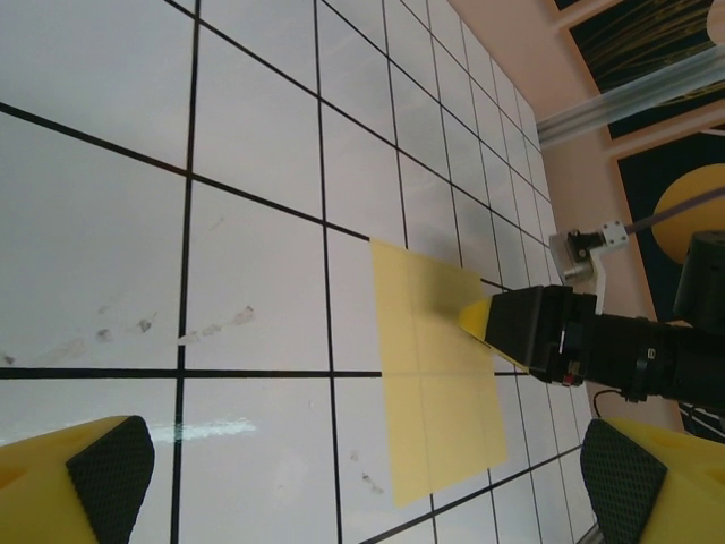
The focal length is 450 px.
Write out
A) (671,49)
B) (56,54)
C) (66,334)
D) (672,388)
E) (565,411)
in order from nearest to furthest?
(66,334)
(56,54)
(672,388)
(565,411)
(671,49)

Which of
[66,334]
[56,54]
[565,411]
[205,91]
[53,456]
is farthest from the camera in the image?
[565,411]

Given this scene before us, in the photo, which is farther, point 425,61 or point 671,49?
point 671,49

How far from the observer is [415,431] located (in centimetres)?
33.0

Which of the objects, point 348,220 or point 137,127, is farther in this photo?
point 348,220

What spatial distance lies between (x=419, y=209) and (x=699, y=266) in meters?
0.215

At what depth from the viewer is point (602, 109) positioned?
0.834 metres

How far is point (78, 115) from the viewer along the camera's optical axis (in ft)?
0.631

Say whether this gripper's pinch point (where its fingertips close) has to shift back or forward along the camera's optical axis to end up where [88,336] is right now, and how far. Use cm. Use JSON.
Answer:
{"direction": "forward", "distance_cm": 8.2}

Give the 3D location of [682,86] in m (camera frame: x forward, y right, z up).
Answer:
(0.765, 0.556, 0.324)

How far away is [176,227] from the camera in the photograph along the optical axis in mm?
217

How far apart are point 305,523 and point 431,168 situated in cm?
33.5

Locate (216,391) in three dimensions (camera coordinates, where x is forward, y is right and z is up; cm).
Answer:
(21.4, -6.9, -5.6)

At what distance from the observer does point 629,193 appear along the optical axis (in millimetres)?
798

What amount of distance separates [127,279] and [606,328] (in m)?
0.313

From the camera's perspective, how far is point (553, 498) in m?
0.508

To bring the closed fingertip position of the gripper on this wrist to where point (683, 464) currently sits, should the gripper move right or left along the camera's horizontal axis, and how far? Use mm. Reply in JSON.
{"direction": "right", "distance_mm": 49}

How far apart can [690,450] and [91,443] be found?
101 mm

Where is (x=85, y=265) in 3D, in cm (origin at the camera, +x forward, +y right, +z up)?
(18.1, -11.2, 0.4)

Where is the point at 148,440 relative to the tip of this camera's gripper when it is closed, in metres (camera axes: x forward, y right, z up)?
(0.000, -0.046, -0.001)

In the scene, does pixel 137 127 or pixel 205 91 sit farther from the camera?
pixel 205 91

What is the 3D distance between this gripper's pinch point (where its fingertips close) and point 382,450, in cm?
22.0

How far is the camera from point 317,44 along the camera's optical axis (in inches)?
13.56

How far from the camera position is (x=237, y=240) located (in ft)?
0.800

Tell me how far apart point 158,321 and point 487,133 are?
0.537 m

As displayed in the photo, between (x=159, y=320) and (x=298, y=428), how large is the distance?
0.320 ft

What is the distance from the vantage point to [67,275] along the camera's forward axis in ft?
0.573
